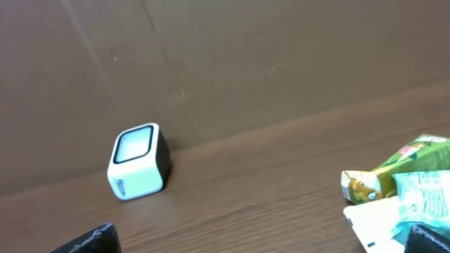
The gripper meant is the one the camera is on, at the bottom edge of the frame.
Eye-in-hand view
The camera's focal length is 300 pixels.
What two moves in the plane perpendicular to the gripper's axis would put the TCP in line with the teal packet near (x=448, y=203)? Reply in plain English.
The in-plane displacement from the gripper axis to the teal packet near (x=448, y=203) amounts to 14.5 cm right and 7.4 cm down.

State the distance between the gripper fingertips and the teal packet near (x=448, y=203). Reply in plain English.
The gap between the jaw tips and the teal packet near (x=448, y=203) is about 19.9 cm.

